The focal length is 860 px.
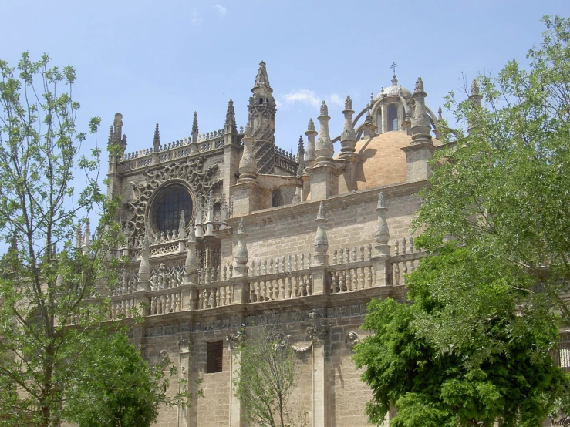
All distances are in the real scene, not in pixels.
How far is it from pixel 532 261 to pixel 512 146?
1.99 metres

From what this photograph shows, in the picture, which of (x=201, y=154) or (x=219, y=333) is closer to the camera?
(x=219, y=333)

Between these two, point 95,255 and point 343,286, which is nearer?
point 95,255

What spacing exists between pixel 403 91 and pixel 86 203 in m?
23.1

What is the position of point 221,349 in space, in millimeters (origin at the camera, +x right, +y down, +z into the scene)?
(-1769, 3809, 24016)

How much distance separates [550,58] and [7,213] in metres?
11.0

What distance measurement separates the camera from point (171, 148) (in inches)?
1929

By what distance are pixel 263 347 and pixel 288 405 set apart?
1641mm

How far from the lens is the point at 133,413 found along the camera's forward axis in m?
21.2

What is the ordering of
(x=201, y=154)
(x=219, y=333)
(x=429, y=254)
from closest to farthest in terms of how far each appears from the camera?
(x=429, y=254)
(x=219, y=333)
(x=201, y=154)

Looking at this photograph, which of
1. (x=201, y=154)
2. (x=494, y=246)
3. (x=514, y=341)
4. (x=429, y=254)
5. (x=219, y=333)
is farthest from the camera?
(x=201, y=154)

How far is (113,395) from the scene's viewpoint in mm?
20125

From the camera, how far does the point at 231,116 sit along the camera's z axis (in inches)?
1845

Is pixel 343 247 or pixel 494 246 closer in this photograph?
pixel 494 246

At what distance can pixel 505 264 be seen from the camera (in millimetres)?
13602

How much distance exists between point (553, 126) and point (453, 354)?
494 cm

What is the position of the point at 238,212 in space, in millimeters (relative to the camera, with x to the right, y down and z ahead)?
(-1504, -38, 27906)

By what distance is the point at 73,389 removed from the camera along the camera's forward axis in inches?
671

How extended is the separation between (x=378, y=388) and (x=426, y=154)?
30.6 feet

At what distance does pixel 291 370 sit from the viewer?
2142cm

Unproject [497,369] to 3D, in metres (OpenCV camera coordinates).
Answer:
(3.99, 2.93, 16.09)

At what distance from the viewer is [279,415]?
21734 mm

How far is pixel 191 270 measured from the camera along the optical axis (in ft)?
82.8
